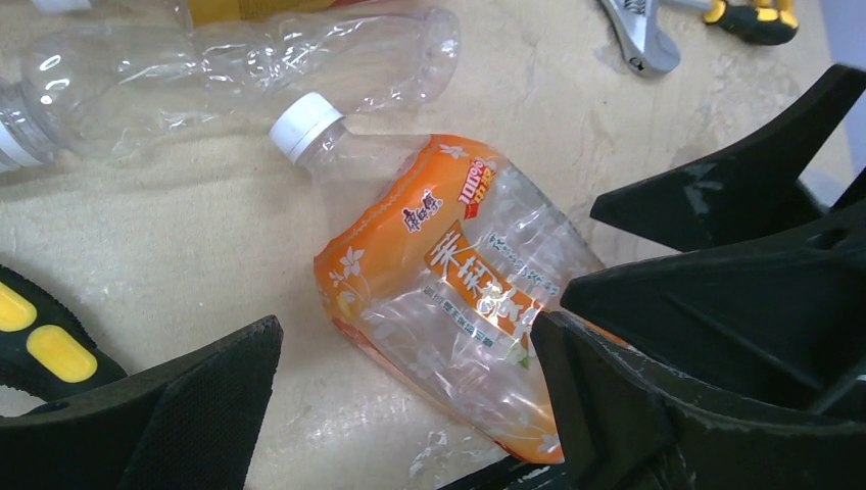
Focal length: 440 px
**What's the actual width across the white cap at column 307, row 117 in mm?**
17mm

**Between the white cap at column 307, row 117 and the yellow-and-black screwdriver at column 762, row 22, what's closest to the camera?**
The white cap

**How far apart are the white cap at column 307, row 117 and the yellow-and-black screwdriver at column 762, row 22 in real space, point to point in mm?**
424mm

